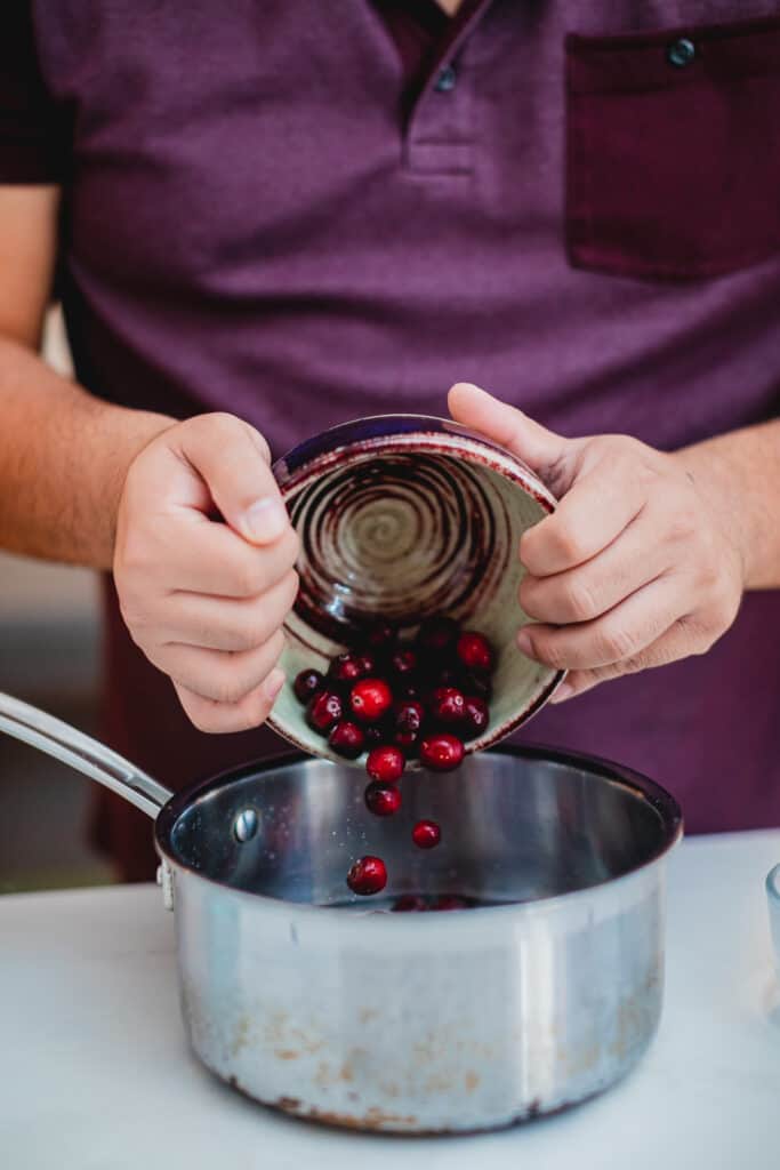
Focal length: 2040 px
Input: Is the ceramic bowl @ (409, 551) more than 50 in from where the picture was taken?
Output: Nope
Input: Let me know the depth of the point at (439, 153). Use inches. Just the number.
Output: 34.4
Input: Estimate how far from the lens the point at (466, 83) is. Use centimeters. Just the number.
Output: 86.9
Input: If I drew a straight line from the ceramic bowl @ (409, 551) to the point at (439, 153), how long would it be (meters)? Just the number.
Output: 0.210
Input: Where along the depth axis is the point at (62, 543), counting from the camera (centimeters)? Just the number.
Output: 89.1
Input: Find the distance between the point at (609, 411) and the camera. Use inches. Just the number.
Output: 35.7
